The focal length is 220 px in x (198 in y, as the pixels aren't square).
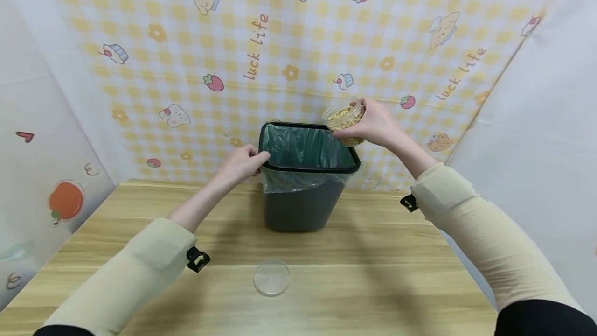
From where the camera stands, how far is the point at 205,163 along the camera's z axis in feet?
2.208

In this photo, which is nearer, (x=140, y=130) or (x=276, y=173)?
(x=276, y=173)

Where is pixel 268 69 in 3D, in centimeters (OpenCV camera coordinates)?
(-7.7, -25.3, 50.2)

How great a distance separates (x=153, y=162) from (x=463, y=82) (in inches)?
34.96

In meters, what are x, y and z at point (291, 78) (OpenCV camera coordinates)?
(-0.026, -0.238, 0.522)

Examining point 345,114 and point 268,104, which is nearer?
point 345,114

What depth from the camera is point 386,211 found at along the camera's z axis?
0.707m

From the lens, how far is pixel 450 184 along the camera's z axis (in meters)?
0.296

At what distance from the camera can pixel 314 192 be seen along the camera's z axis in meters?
0.524

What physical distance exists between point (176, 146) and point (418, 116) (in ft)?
2.309

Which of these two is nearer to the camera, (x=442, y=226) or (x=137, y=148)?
(x=442, y=226)

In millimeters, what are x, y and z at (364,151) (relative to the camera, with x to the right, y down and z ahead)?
(193, -55, 672)

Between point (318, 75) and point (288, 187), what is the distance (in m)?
0.304

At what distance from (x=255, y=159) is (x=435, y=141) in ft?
1.865

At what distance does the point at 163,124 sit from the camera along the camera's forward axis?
1.873 feet

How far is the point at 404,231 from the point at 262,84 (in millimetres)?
610

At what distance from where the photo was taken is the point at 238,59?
48.0 centimetres

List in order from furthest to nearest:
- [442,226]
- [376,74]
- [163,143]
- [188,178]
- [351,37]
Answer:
[188,178] → [163,143] → [376,74] → [351,37] → [442,226]

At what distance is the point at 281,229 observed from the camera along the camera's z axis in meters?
0.592

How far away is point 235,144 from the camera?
2.087ft

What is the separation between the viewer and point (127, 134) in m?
0.581

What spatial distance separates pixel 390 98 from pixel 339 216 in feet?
1.301

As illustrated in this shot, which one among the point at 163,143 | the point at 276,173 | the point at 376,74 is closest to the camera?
the point at 276,173
